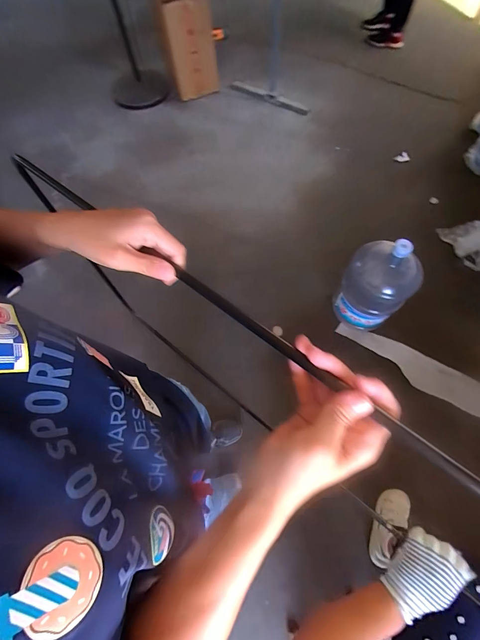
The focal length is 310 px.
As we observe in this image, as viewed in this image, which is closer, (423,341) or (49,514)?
(49,514)

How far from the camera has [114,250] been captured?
0.272m

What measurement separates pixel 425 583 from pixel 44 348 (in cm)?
63.9

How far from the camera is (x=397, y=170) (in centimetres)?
181.0

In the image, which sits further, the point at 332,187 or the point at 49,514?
the point at 332,187

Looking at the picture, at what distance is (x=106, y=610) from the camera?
180 mm

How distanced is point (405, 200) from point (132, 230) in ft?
6.292

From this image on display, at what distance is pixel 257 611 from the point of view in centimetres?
106.4

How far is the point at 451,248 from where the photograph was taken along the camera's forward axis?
1639mm

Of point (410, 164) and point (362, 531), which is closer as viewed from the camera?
point (362, 531)

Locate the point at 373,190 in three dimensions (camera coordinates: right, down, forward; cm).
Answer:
(77.9, -75.3, 181.0)

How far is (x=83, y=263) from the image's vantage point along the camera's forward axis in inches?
25.99

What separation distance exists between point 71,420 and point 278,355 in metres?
0.820

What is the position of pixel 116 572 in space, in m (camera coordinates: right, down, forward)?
(-0.074, 0.151, 0.186)

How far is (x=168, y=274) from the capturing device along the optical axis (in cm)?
29.8

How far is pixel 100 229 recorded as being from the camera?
276 millimetres

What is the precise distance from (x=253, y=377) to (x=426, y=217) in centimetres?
144.1

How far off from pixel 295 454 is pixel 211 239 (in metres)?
1.641

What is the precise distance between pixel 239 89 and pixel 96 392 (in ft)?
8.349

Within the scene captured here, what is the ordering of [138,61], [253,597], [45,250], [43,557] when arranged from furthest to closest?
[138,61], [253,597], [45,250], [43,557]

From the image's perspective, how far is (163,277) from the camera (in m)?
0.300

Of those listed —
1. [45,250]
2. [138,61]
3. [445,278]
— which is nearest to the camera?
[45,250]

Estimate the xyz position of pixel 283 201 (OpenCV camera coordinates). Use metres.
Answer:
(0.260, -0.718, 1.877)
